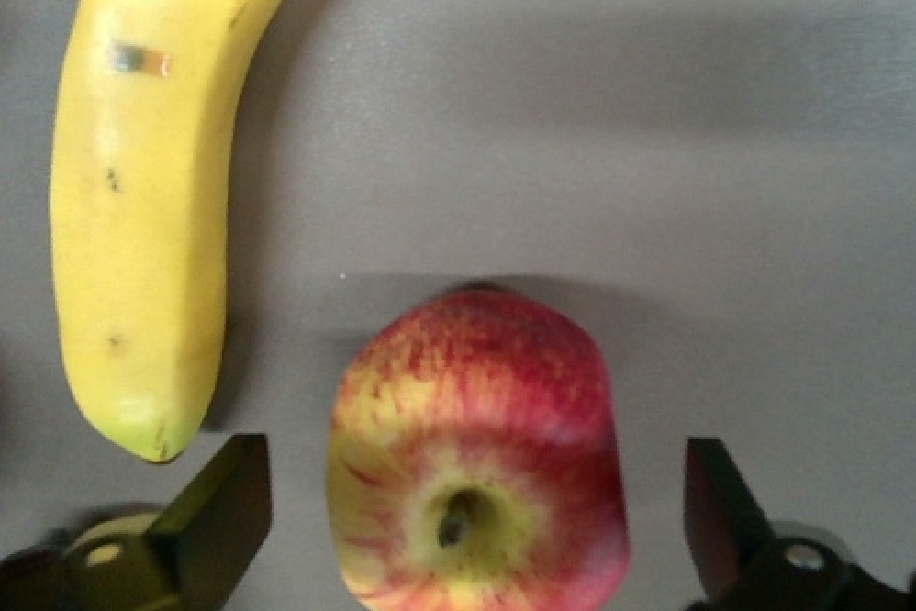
Told to pick the object farther right in the photo, which should the robot choose: the apple or the banana? Answer: the apple
If the robot must leave behind whichever item appears nearer the top of the photo, which of the banana or the apple does it take? Answer: the apple
If I rotate the picture 270 degrees clockwise, is the gripper above or below the banana? Answer: above
